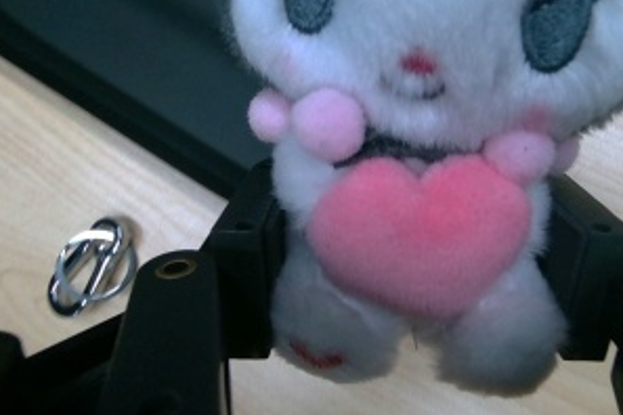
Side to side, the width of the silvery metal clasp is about 0.030m.
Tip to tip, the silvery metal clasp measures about 0.044m.
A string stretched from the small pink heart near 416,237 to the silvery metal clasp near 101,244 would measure 0.177m.
